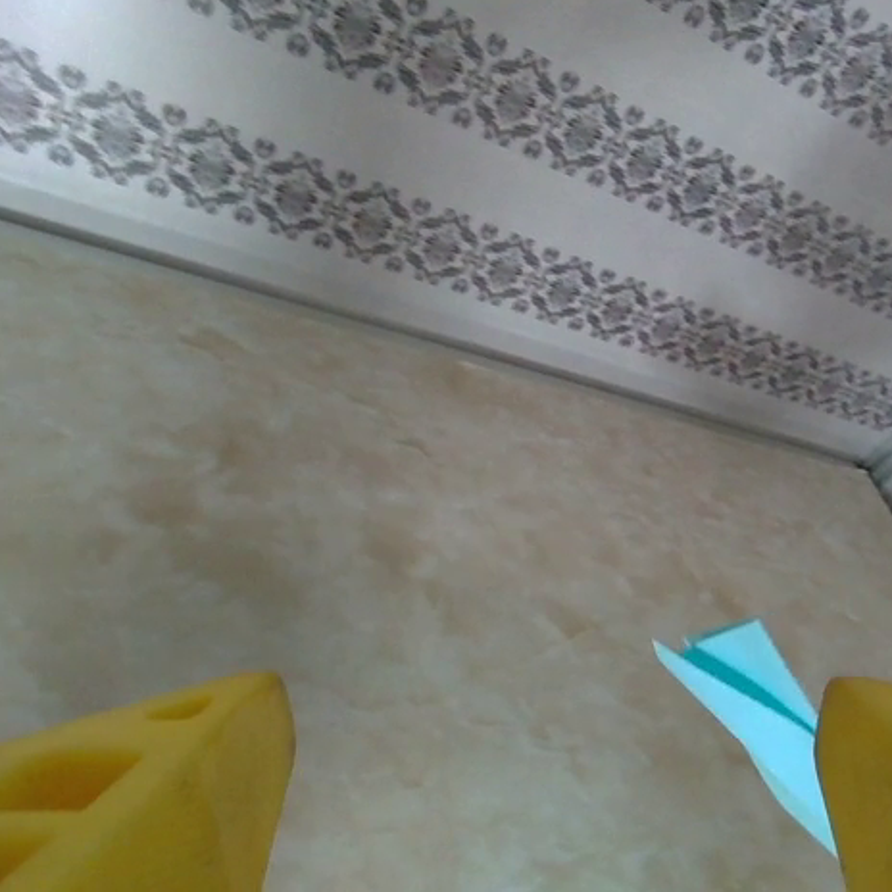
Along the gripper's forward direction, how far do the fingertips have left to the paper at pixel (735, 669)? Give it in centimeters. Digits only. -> 18.2
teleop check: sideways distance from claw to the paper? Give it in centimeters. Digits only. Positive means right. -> +7.9
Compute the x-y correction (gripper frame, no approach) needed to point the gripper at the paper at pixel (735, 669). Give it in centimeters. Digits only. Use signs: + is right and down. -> [+7.9, +16.3]
